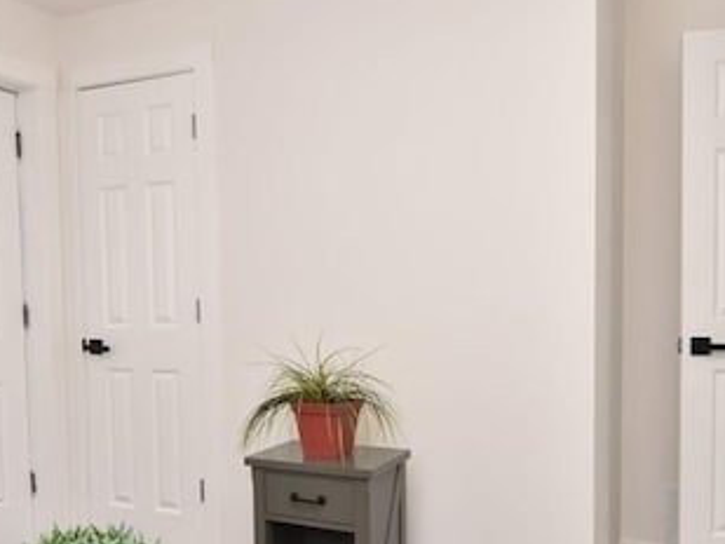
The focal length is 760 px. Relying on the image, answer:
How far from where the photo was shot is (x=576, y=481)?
243cm

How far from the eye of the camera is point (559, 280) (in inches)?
97.0

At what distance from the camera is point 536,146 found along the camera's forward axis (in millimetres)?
2510

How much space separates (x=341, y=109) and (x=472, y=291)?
2.70ft

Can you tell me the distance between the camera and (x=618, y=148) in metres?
3.04

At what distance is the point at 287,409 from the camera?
2.84 m

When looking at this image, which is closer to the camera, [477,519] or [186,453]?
[477,519]

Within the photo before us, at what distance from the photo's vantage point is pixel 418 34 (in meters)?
2.69

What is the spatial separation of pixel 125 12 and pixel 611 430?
8.47ft

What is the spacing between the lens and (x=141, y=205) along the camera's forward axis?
3182mm

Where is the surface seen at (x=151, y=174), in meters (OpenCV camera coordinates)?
(-0.89, -0.40, 3.17)

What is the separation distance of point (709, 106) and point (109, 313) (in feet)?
8.20

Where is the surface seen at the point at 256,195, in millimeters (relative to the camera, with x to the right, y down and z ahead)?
(-413, -287, 2940)

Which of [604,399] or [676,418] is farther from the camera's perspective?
[676,418]

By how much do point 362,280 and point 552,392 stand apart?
77 cm

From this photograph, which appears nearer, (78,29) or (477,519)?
(477,519)

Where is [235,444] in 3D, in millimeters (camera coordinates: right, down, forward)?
(-510, 693, 2956)

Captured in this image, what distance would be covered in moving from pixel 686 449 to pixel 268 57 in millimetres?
2148

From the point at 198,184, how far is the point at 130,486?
133 centimetres

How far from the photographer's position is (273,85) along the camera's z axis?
292cm

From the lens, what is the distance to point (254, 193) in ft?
9.66
